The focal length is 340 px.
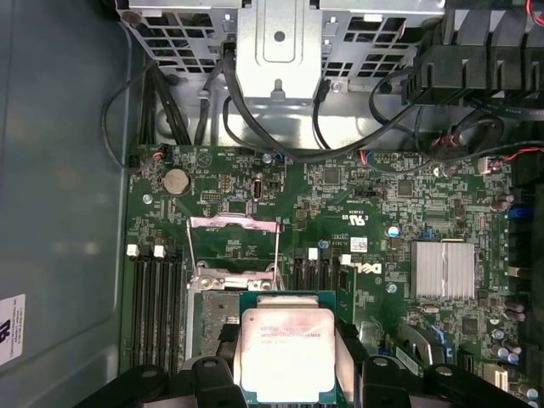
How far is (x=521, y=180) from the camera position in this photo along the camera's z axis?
9.96 inches

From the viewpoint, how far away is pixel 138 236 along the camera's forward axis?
0.879 ft

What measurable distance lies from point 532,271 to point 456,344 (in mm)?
77

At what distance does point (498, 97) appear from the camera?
20.1 centimetres

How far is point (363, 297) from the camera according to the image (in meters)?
0.26

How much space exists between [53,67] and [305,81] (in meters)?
0.14

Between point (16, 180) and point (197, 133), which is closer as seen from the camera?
point (16, 180)

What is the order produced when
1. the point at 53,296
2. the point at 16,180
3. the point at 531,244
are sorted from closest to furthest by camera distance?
the point at 16,180, the point at 53,296, the point at 531,244

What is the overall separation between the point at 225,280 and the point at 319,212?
0.293 ft

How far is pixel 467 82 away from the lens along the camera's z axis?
193mm

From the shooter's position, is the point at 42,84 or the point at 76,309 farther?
the point at 76,309

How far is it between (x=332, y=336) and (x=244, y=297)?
4.4 cm

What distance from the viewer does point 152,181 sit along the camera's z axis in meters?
0.27

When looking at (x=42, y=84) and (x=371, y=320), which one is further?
(x=371, y=320)

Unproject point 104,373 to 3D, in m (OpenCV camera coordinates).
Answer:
(-0.124, 0.124, 0.250)

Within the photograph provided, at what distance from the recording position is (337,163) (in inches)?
10.56

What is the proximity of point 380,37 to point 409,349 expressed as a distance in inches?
8.05

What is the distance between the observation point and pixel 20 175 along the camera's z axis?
0.16 m

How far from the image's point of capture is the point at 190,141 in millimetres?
288

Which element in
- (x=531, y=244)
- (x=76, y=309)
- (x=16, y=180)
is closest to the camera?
(x=16, y=180)

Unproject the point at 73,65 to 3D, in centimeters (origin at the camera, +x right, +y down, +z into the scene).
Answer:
(-11.6, -8.4, 19.7)

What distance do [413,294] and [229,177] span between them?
0.17 meters

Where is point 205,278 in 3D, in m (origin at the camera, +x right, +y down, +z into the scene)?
(-0.049, 0.053, 0.255)
